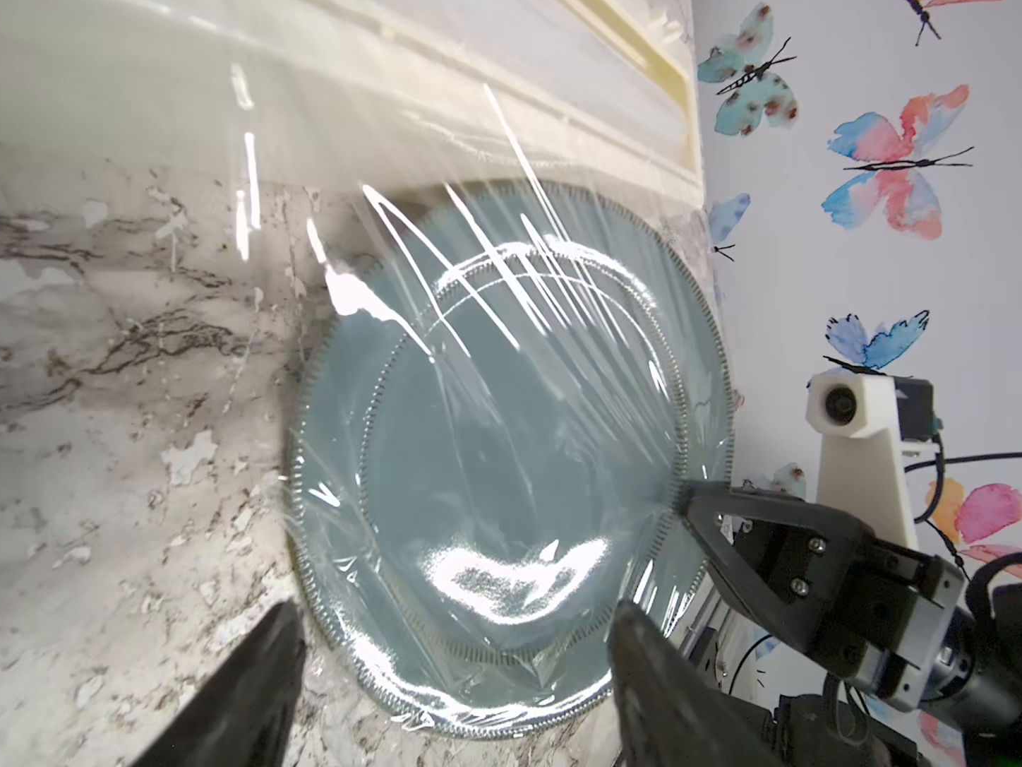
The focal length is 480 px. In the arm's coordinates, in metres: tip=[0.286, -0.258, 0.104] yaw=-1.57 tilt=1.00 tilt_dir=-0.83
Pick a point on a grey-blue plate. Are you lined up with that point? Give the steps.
Grey-blue plate: pixel (505, 436)
Spot straight below the gripper: (239, 545)
Offset right in the picture ≈ 0.084 m
Offset up in the picture ≈ 0.032 m
Picture right, in the arm's axes = (cos(yaw), sin(yaw)) = (cos(-1.57), sin(-1.57)) = (0.001, -1.000)
Picture up, in the arm's axes = (-sin(yaw), cos(yaw)) = (1.000, 0.001)
Move = offset right × picture right + offset up × picture up = 0.084 × (0.001, -1.000) + 0.032 × (1.000, 0.001) = (0.032, -0.084) m
Target = tip + move = (0.286, -0.258) + (0.032, -0.084) = (0.318, -0.342) m
Length of the move = √(0.032² + (-0.084)²) = 0.090 m
Lined up (within 0.02 m)? 0.090 ≥ 0.02, so no
